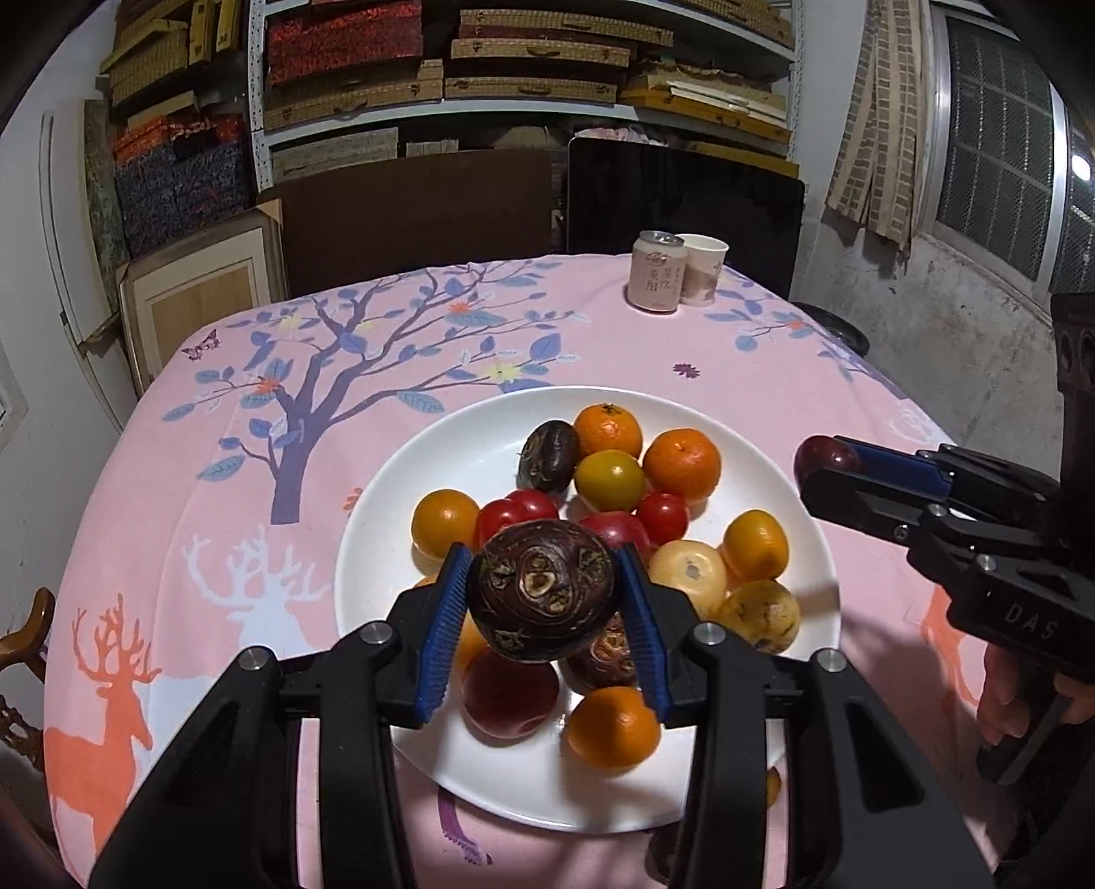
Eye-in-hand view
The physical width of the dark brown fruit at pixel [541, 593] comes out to 3.9 cm.
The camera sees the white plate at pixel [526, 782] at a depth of 12.8 cm.
